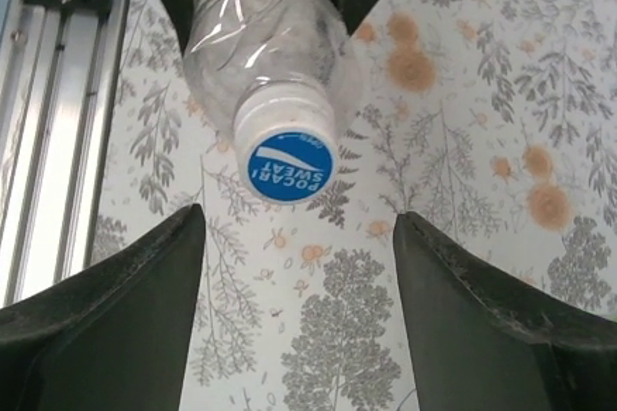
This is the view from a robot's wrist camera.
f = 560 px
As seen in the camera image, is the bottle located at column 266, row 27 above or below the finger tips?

Above

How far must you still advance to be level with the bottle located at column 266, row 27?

7.0 centimetres

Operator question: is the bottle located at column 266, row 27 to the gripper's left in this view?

Yes

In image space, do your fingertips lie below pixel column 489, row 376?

No

